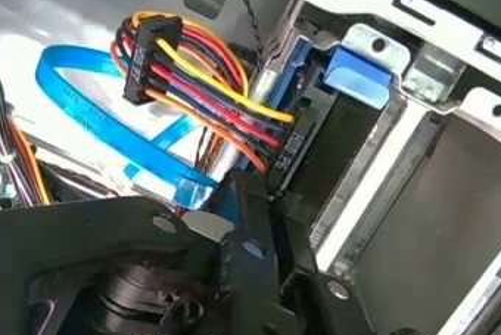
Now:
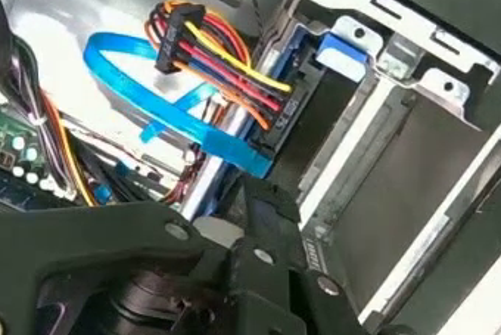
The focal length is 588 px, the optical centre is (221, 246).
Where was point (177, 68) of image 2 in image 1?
[150, 98]
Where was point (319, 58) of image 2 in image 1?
[327, 79]
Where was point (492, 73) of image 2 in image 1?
out of view
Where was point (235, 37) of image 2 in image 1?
[227, 55]
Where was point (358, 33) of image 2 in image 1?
[377, 45]
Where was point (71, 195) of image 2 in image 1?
hidden
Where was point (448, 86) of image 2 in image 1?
[498, 110]
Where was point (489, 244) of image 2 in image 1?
out of view
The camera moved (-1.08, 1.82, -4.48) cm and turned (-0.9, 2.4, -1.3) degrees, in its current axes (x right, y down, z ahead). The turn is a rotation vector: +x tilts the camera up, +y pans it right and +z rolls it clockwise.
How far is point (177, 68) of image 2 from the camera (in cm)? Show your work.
In image 1: (150, 98)
Lens distortion: small
Without the rotation = (150, 98) rotated by (0.9, -2.4, 1.3) degrees = (128, 85)
Disparity in x = 128 - 177 = -49 px
Pixels from centre = 128 - 221 = -93 px
Depth = (focal length * move right - pixels from centre * move ahead) / disparity = (588 * (-1.08) - (-93) * (-4.48)) / (-49) = (-635.04 - 416.64) / (-49) = -1051.68 / (-49) = 21.5 cm
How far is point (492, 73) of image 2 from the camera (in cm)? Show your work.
In image 1: out of view, so can't triangulate
Estimated depth: about 18.6 cm
